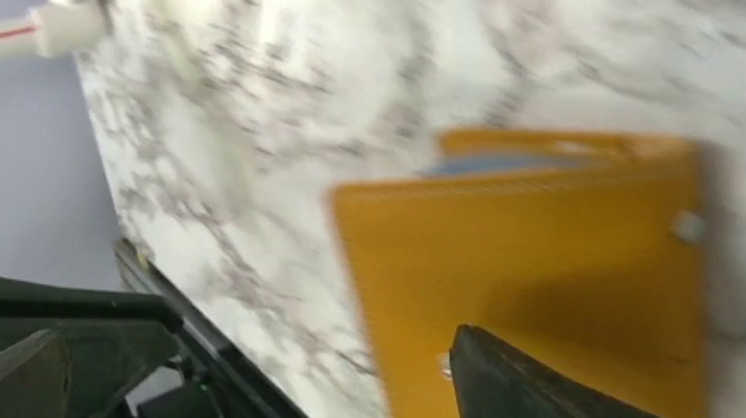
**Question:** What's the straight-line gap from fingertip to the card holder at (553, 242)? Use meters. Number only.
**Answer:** 0.066

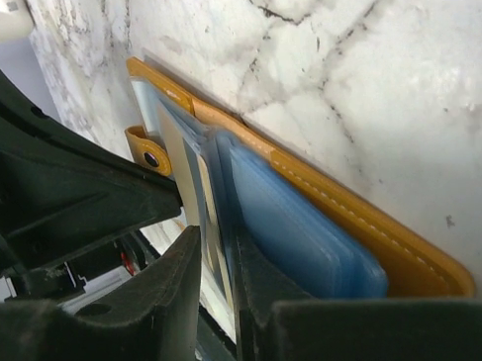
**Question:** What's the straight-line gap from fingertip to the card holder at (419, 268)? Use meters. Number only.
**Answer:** 0.083

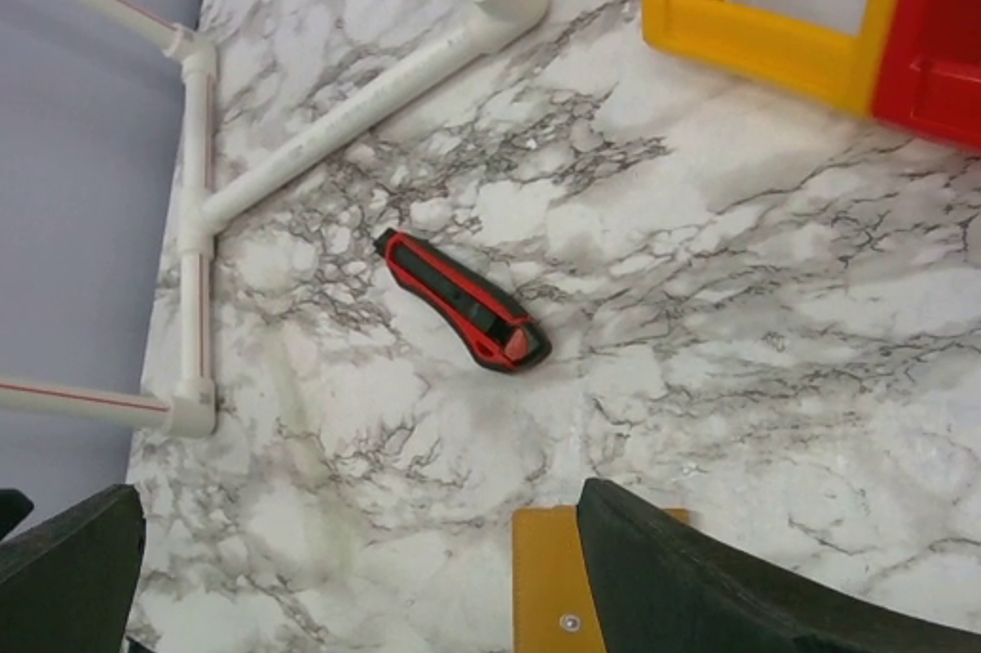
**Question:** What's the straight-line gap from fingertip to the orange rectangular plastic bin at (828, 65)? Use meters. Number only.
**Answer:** 0.277

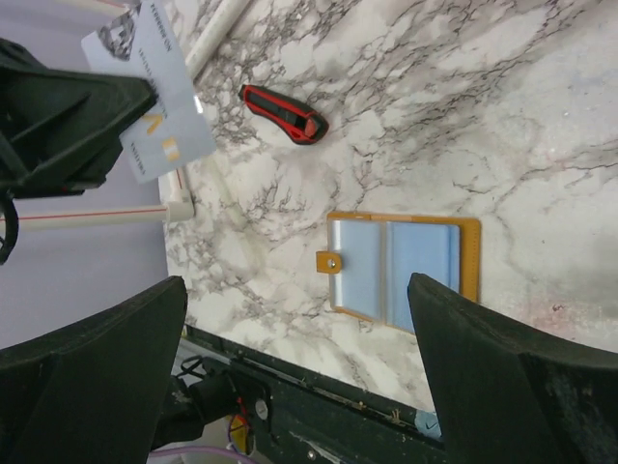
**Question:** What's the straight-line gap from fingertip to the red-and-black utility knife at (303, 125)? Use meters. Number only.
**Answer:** 0.281

